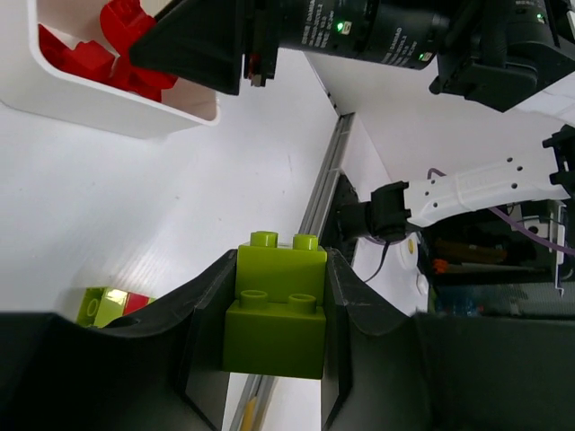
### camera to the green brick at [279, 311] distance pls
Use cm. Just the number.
11.3

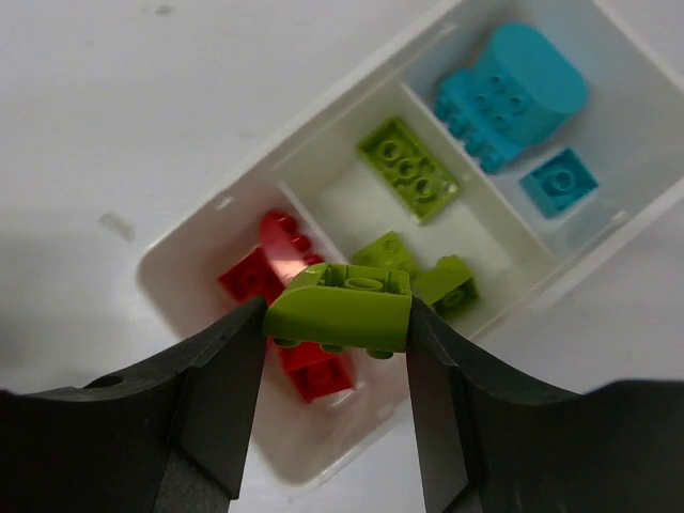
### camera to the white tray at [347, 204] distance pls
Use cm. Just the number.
28.8

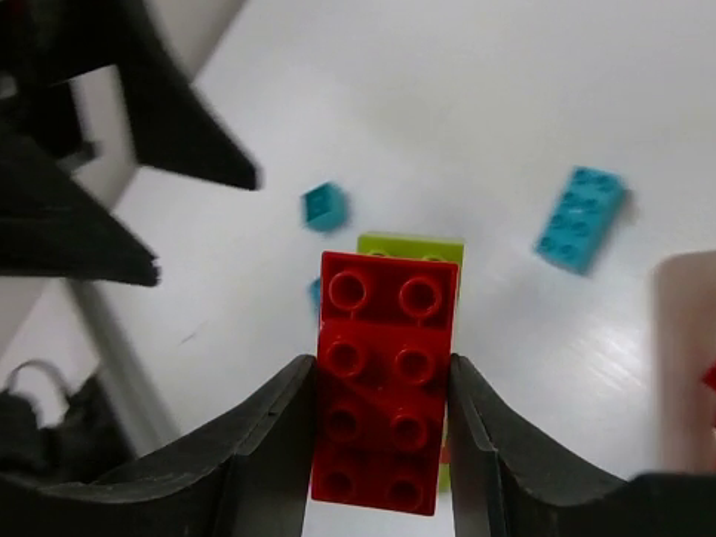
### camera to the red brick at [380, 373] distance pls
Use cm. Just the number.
13.7

